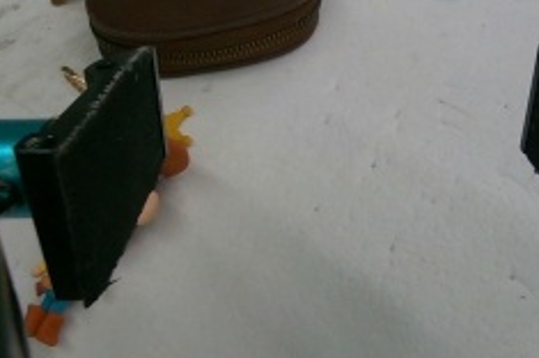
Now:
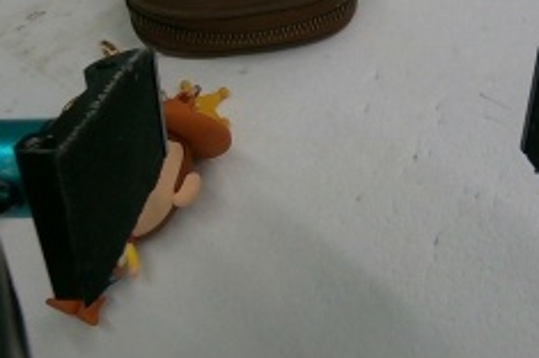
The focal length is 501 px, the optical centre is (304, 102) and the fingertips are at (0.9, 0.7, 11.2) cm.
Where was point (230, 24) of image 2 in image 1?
[190, 43]
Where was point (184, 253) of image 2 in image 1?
[144, 271]
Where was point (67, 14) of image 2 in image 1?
[37, 42]
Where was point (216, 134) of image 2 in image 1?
[179, 152]
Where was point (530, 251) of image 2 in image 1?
[485, 253]
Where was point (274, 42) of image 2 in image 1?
[235, 59]
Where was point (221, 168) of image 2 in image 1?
[183, 185]
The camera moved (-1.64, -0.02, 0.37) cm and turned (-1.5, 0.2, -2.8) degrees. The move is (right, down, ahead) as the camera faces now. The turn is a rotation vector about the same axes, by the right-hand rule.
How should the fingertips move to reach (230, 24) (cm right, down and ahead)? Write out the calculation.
Match in image 1: (190, 43)
Lens distortion: small
Without the rotation = (190, 43) rotated by (1.5, -0.2, 2.8) degrees = (191, 24)
Parallax in x = 191 - 230 = -39 px
Pixels from centre = 191 - 304 = -113 px
Depth = (focal length * move right - pixels from centre * move ahead) / parallax = (501 * (-1.64) - (-113) * 0.37) / (-39) = (-821.64 - (-41.81)) / (-39) = -779.83 / (-39) = 20.0 cm
Right of the camera = (x - centre x) * depth / focal length = (230 - 304) * 20.0 / 501 = -3.0 cm
Down from the camera = (y - centre y) * depth / focal length = (24 - 102) * 20.0 / 501 = -3.1 cm
From the fingertips = (right, down, depth) - fingertips = (-3.0, -3.1, 20.0) - (0.9, 0.7, 11.2) = (-3.9, -3.8, 8.8) cm
Between the fingers? no
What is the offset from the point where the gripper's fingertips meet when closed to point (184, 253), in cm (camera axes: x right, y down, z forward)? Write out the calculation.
Match in image 1: (144, 271)
Lens distortion: small
Without the rotation = (144, 271) rotated by (1.5, -0.2, 2.8) degrees = (136, 249)
Parallax in x = 136 - 184 = -48 px
Pixels from centre = 136 - 304 = -168 px
Depth = (focal length * move right - pixels from centre * move ahead) / parallax = (501 * (-1.64) - (-168) * 0.37) / (-48) = (-821.64 - (-62.16)) / (-48) = -759.48 / (-48) = 15.8 cm
Right of the camera = (x - centre x) * depth / focal length = (184 - 304) * 15.8 / 501 = -3.8 cm
Down from the camera = (y - centre y) * depth / focal length = (253 - 102) * 15.8 / 501 = 4.8 cm
From the fingertips = (right, down, depth) - fingertips = (-3.8, 4.8, 15.8) - (0.9, 0.7, 11.2) = (-4.7, 4.1, 4.6) cm
Between the fingers? no
